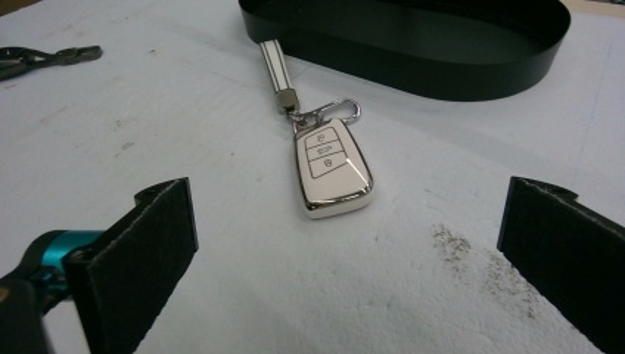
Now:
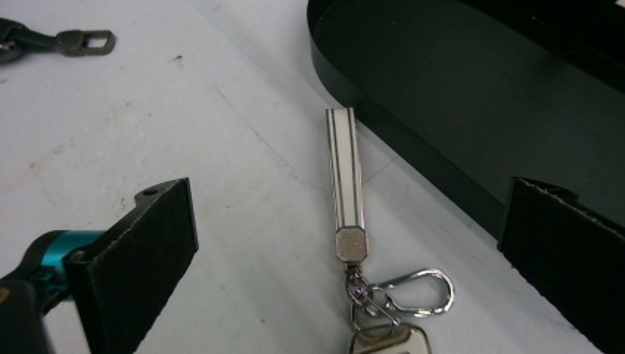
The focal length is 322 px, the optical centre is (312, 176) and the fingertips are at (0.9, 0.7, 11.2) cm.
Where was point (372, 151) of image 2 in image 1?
[295, 65]
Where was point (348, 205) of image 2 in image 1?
[281, 81]
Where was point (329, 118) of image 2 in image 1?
[262, 47]
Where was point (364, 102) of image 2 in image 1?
[286, 34]
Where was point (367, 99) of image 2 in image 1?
[288, 31]
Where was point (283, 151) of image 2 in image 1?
[234, 76]
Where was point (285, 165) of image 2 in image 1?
[236, 82]
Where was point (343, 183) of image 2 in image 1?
[276, 73]
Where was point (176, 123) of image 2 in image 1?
[154, 79]
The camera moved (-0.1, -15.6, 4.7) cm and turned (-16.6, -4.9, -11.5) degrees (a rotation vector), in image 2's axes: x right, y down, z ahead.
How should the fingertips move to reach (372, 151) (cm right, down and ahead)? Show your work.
Match in image 1: (295, 65)
Lens distortion: small
Corrected for the turn = (295, 65) rotated by (16.6, 4.9, 11.5) degrees = (359, -53)
Parallax in y = -53 - 151 = -204 px
Pixels from centre = -53 - 176 = -229 px
Depth = (focal length × move down - pixels from centre × move ahead) / parallax = (322 × (-15.6) - (-229) × 4.7) / (-204) = (-5023.2 - (-1076.3)) / (-204) = -3946.9 / (-204) = 19.3 cm
Right of the camera = (x - centre x) × depth / focal length = (372 - 312) × 19.3 / 322 = 3.6 cm
Down from the camera = (y - centre y) × depth / focal length = (151 - 176) × 19.3 / 322 = -1.5 cm
From the fingertips = (right, down, depth) - fingertips = (3.6, -1.5, 19.3) - (0.9, 0.7, 11.2) = (2.7, -2.2, 8.1) cm
Is that point where the fingertips would close? no
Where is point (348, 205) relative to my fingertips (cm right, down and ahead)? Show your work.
Match in image 1: (281, 81)
Lens distortion: small
Corrected for the turn = (281, 81) rotated by (16.6, 4.9, 11.5) degrees = (339, -35)
Parallax in y = -35 - 205 = -240 px
Pixels from centre = -35 - 176 = -211 px
Depth = (focal length × move down - pixels from centre × move ahead) / parallax = (322 × (-15.6) - (-211) × 4.7) / (-240) = (-5023.2 - (-991.7)) / (-240) = -4031.5 / (-240) = 16.8 cm
Right of the camera = (x - centre x) × depth / focal length = (348 - 312) × 16.8 / 322 = 1.9 cm
Down from the camera = (y - centre y) × depth / focal length = (205 - 176) × 16.8 / 322 = 1.5 cm
From the fingertips = (right, down, depth) - fingertips = (1.9, 1.5, 16.8) - (0.9, 0.7, 11.2) = (1.0, 0.8, 5.6) cm
Is that point where the fingertips would close? no
